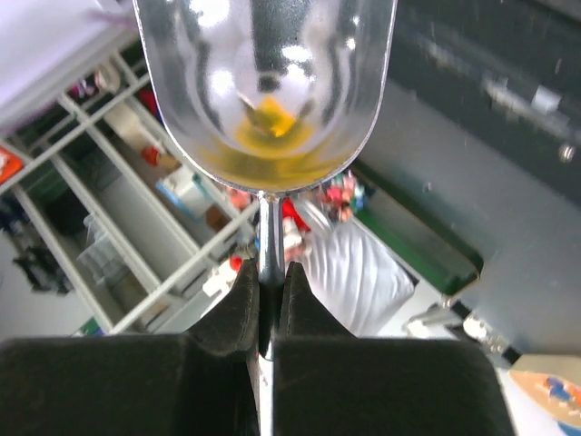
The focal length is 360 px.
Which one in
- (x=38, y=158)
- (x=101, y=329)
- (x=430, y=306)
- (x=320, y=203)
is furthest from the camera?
(x=38, y=158)

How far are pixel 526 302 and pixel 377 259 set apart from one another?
517mm

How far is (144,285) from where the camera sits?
6.675ft

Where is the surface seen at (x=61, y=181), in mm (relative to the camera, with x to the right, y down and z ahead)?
(-1559, -261, 2374)

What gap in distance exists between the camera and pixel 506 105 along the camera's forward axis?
0.269 metres

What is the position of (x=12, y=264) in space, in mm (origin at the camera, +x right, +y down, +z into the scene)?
(-1813, 289, 2274)

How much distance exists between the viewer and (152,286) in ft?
6.650

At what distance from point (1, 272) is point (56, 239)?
47.5cm

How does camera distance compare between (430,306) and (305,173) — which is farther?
(430,306)

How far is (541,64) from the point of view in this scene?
22.9 cm

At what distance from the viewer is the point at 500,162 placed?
1.034ft

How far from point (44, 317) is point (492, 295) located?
256.7cm

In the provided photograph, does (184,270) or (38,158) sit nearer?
(184,270)

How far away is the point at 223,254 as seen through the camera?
2277mm

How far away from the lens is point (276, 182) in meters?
0.099

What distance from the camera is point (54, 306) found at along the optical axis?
222.7 centimetres

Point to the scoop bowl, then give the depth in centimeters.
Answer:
(263, 82), 9.8 centimeters

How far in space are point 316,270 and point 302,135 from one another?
90.6cm
